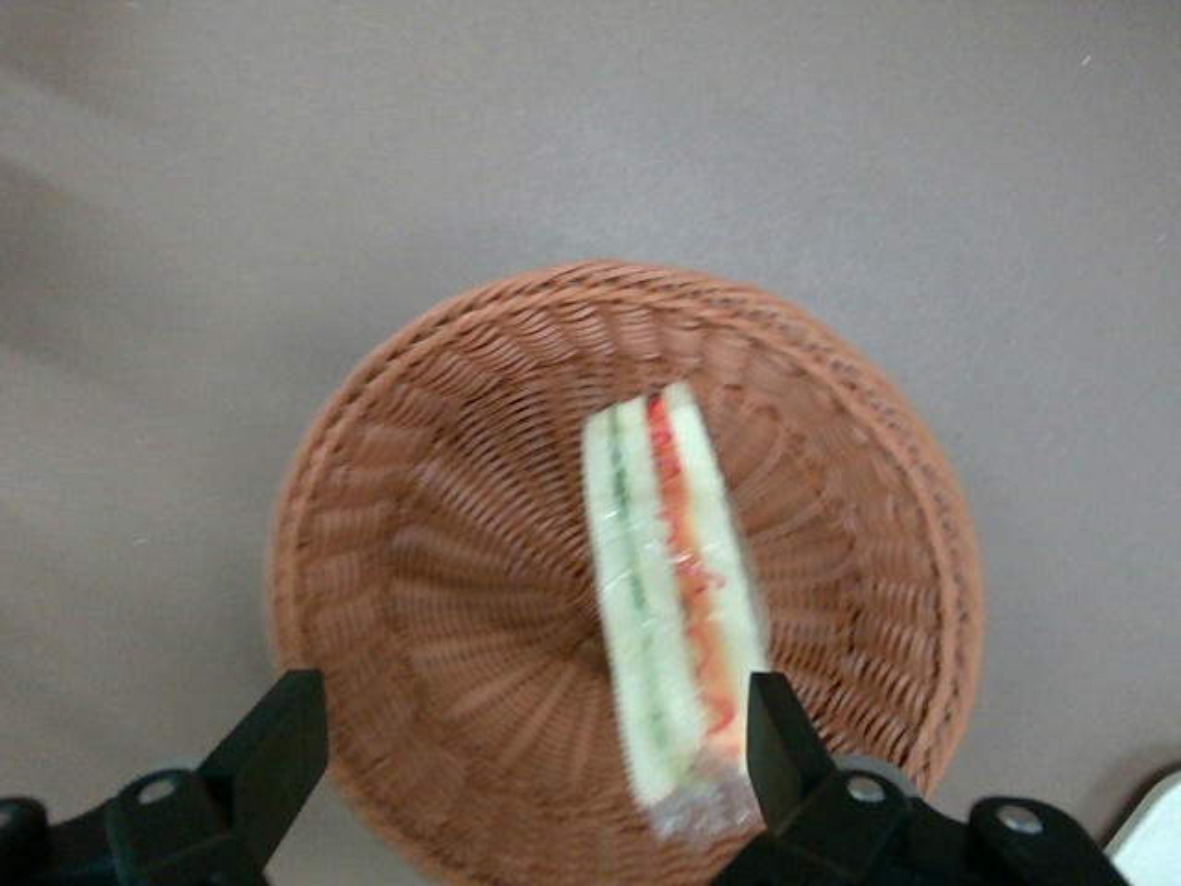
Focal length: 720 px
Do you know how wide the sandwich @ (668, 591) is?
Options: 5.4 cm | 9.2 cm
5.4 cm
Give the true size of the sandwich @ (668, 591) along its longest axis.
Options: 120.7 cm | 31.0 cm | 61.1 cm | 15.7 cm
15.7 cm
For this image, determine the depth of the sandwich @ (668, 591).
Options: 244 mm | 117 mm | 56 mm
244 mm
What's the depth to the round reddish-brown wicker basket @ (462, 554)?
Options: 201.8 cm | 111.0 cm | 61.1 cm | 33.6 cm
33.6 cm
